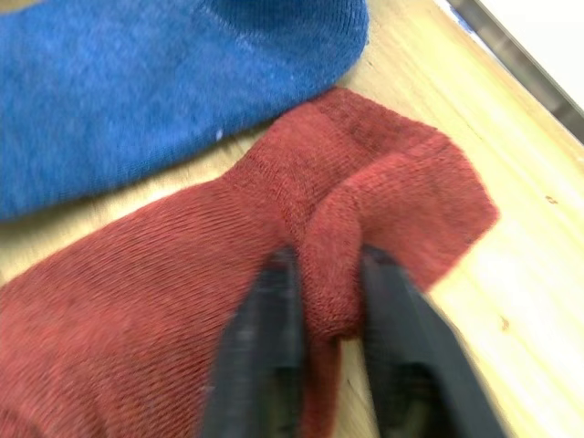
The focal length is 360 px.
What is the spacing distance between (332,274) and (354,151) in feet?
0.144

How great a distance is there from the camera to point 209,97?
0.122 m

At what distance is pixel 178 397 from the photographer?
0.080 meters

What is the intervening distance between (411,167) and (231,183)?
53 millimetres

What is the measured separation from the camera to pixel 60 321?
0.086 m

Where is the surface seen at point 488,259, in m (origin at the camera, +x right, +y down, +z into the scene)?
(0.067, 0.014, 0.122)

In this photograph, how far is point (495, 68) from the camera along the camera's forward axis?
0.468ft

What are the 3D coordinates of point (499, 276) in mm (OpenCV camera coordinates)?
(70, 19, 120)

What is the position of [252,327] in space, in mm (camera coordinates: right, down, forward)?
(-8, 20, 68)

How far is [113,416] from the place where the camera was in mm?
75

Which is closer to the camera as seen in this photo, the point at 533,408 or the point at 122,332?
the point at 122,332

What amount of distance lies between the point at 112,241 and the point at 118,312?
20mm

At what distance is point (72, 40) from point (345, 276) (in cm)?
11.9

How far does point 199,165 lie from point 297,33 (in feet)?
0.195

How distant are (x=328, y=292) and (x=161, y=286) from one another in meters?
0.043

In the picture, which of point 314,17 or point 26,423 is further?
point 314,17

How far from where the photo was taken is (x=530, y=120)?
5.45 inches

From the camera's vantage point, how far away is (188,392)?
81 mm

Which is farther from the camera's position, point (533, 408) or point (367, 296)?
point (533, 408)

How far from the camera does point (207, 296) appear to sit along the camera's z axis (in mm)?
92

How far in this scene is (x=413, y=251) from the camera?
10.8cm
